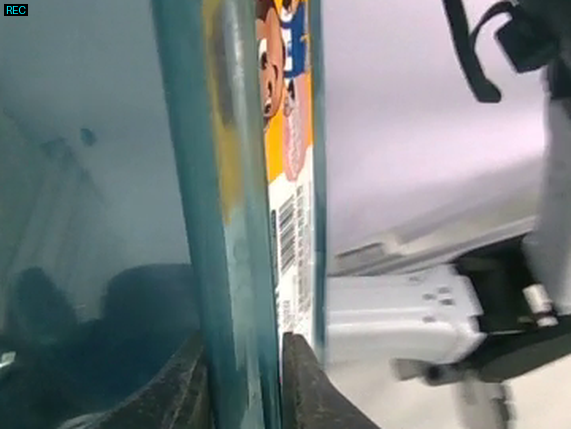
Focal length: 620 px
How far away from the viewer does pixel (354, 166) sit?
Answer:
Maybe 71.5 cm.
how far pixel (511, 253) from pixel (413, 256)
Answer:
It comes to 29.8 cm.
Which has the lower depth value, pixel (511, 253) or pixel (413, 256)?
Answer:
Pixel (511, 253) is the nearer one.
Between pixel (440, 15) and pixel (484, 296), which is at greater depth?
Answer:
Pixel (440, 15) is further away.
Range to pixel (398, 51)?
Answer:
It's 64.6 cm away.
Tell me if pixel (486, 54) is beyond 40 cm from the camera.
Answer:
Yep
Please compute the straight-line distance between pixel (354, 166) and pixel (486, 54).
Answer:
approx 18.0 cm
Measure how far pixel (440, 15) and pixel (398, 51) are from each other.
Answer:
About 5.1 cm, straight-line.
